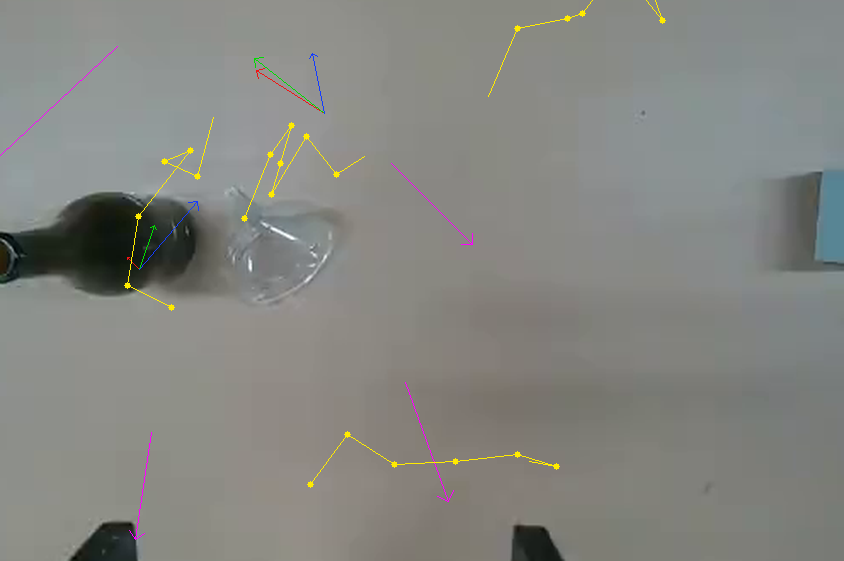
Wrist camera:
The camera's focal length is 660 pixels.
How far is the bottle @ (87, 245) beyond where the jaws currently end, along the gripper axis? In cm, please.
32.4 cm
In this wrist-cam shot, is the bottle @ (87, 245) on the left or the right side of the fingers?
Left
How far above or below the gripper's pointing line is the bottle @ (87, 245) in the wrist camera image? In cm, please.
Up 6.6 cm
